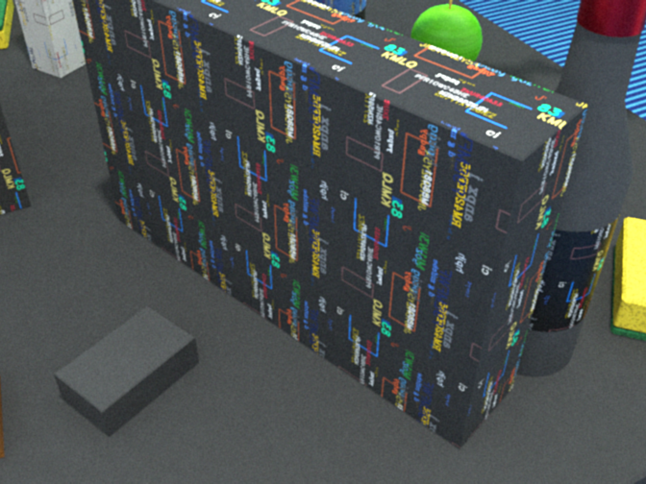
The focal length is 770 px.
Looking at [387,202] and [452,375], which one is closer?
[387,202]

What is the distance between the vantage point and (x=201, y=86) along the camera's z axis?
0.418m

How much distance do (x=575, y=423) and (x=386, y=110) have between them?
22.5 cm

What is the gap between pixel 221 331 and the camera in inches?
19.31

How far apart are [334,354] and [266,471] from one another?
0.084 m

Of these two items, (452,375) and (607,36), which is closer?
(607,36)

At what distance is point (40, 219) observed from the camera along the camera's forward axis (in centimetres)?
57.4

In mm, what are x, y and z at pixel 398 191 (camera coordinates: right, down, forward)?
(35, -23, 354)

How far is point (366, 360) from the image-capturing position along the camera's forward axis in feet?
1.454

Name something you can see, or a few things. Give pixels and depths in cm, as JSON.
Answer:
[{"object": "box", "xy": [127, 370], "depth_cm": 43.6}]

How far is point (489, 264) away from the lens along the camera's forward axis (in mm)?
338

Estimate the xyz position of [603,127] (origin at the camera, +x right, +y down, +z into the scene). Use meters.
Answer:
(0.133, -0.054, 0.362)

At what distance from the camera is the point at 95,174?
0.618 metres

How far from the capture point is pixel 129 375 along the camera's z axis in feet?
1.420

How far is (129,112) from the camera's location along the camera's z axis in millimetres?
484

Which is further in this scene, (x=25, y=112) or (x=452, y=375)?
(x=25, y=112)

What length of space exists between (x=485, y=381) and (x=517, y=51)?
19.00 inches

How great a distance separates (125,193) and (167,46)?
0.505 ft
